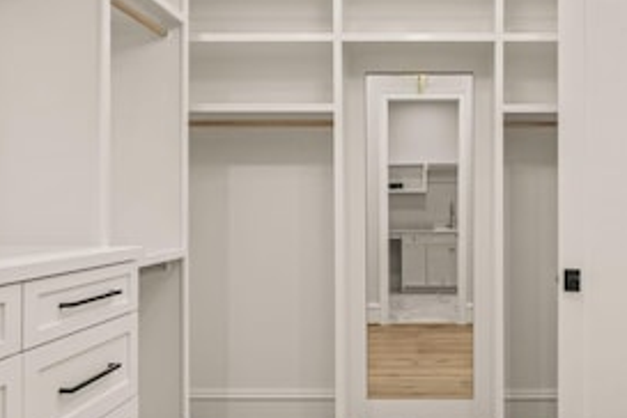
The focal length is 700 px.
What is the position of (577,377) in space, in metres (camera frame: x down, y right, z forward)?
(0.72, 1.12, 2.82)

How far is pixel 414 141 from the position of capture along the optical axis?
352 centimetres

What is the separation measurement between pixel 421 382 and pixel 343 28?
185cm

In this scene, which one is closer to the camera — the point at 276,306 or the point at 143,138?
the point at 143,138

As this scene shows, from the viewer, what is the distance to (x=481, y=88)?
347 centimetres

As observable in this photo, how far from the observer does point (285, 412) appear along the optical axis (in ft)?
12.2

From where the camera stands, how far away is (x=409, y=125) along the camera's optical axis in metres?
3.52

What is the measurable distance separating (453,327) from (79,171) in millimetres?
2006

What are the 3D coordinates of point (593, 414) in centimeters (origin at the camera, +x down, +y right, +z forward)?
(87, 119, 280)

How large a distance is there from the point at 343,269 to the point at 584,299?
1107 millimetres

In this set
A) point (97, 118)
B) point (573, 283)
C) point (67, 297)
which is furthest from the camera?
point (573, 283)

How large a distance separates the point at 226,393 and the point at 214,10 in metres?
2.00

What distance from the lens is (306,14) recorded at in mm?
3644

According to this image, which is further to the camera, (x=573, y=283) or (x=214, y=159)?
(x=214, y=159)

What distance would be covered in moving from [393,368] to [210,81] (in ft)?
5.83

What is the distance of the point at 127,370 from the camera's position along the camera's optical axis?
222cm

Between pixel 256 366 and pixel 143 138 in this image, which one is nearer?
pixel 143 138

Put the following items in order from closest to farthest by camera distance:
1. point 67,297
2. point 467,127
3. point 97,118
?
1. point 67,297
2. point 97,118
3. point 467,127

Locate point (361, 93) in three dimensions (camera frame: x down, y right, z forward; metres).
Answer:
(-0.60, 0.26, 3.57)

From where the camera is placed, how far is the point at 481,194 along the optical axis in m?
3.48

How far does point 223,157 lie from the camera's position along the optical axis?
3.77 metres

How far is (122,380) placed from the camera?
2196 millimetres

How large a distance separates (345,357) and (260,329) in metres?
0.55
